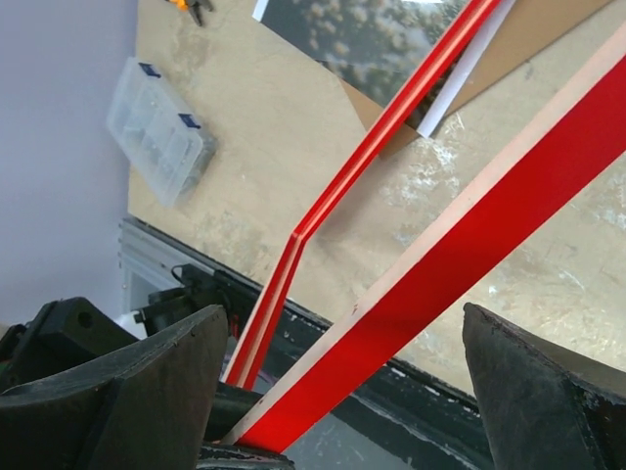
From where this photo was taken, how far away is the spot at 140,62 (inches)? 25.9 inches
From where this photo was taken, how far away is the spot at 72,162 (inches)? 28.7 inches
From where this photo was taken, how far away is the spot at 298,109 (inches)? 21.1 inches
